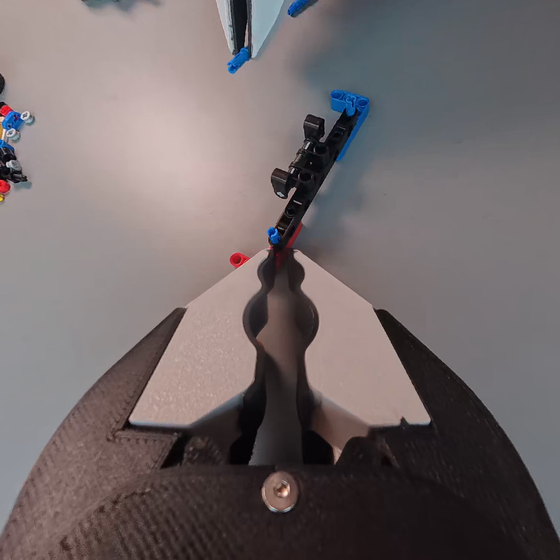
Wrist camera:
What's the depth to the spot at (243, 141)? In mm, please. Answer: Around 190 mm.
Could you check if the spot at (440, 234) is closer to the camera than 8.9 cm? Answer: no
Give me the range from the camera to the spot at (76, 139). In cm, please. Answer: Roughly 21.5 cm from the viewpoint.
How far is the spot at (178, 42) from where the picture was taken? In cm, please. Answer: Around 22.7 cm.
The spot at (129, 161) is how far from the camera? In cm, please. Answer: Estimated at 20.1 cm.
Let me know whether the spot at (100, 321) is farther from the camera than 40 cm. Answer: no
